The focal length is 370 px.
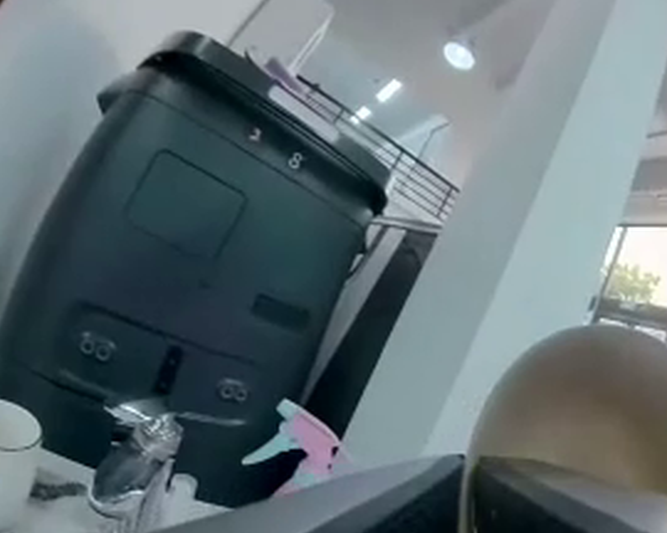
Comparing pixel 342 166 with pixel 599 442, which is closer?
pixel 599 442

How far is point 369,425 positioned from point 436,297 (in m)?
0.251

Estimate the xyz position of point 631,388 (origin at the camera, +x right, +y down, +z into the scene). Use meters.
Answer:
(0.101, 0.045, 0.099)

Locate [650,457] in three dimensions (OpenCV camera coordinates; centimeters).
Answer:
(11.1, 7.3, 9.4)

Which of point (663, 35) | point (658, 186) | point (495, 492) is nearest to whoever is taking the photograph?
point (495, 492)

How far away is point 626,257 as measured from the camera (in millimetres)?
4539

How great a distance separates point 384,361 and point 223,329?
284 millimetres

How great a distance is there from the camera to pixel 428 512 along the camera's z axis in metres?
0.083

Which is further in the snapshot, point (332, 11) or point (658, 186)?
point (658, 186)

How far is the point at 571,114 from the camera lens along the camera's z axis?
0.483m

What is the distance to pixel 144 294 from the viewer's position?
59.6 centimetres

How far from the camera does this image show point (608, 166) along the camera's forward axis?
0.511m

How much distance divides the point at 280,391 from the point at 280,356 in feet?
0.238

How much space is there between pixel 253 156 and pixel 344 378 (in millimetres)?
584

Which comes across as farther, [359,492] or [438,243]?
[438,243]

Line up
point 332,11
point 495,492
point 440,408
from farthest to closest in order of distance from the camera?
point 332,11 → point 440,408 → point 495,492

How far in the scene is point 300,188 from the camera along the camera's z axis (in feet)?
2.224

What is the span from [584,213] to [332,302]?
511 mm

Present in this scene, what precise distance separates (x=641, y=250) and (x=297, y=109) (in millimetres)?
5958

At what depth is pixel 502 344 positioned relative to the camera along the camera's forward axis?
476mm

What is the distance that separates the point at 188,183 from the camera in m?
0.604

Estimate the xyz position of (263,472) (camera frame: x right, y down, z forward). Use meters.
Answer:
(-0.161, 0.410, 0.732)

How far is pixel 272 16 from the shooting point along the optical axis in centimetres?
158.6
